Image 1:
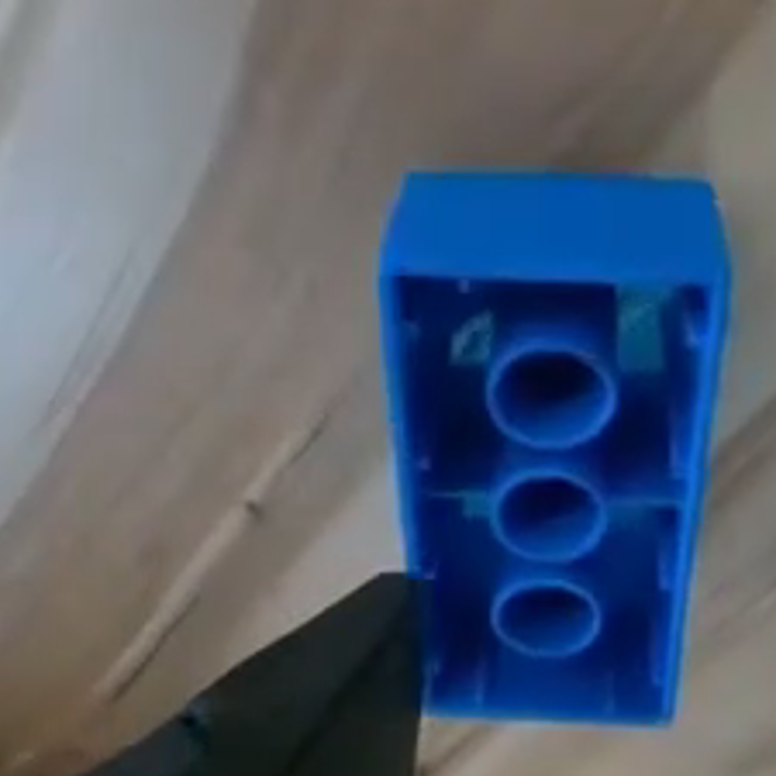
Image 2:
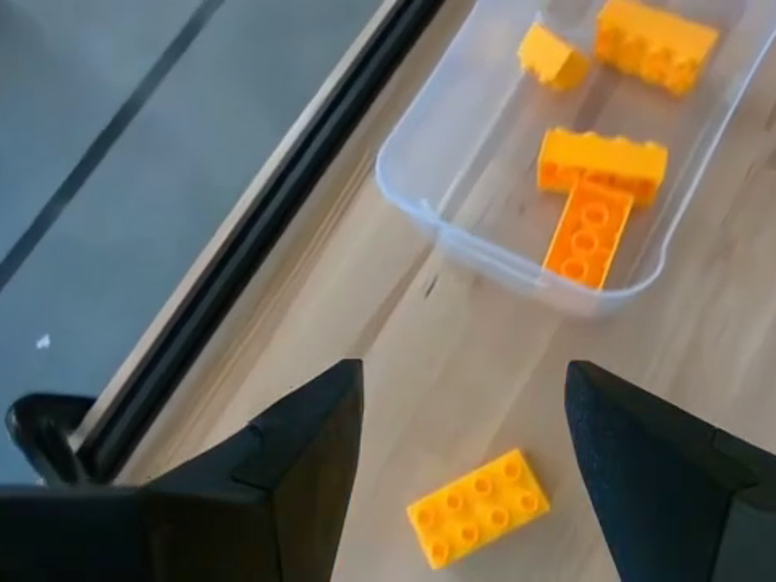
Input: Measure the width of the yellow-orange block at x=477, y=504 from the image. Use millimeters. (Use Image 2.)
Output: Something like 33 millimetres.
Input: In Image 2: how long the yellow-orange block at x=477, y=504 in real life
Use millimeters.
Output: around 66 millimetres
